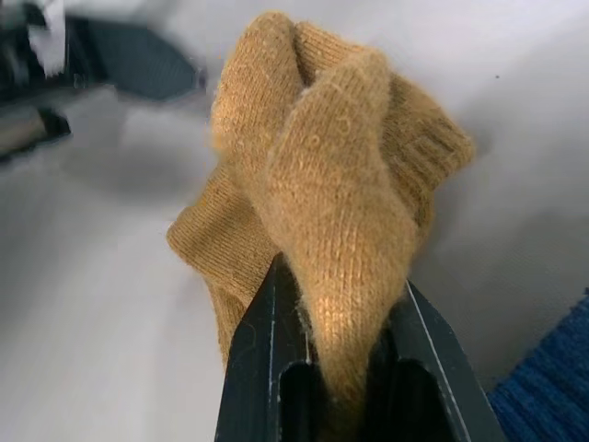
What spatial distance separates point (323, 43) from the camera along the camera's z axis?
0.279 feet

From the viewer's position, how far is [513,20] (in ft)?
0.383

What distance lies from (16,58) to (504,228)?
0.169m

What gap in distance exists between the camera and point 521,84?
0.108m

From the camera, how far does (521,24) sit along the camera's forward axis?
115 millimetres

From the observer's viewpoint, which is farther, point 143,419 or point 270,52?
point 143,419

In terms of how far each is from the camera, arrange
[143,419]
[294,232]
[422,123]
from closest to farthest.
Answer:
[294,232] → [422,123] → [143,419]

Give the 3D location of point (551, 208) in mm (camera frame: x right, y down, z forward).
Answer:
(69, -3, 95)

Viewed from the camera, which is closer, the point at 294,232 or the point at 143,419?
the point at 294,232

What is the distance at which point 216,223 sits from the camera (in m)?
0.102

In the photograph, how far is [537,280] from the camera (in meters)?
0.090

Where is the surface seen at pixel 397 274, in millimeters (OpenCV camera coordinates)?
(18, 9, 61)

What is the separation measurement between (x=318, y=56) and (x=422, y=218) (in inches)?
1.93

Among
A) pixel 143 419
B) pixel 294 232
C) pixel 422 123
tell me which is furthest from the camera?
pixel 143 419

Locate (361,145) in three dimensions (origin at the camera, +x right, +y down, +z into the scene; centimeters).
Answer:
(1.2, -1.3, 6.1)

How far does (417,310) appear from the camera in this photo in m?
0.063

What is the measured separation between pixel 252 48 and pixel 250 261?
5.3 centimetres

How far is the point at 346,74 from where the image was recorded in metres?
0.065

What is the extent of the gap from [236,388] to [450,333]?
36 mm

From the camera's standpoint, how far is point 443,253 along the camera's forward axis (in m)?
0.099

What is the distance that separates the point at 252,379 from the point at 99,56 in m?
0.134

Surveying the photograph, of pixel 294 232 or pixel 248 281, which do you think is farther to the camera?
pixel 248 281
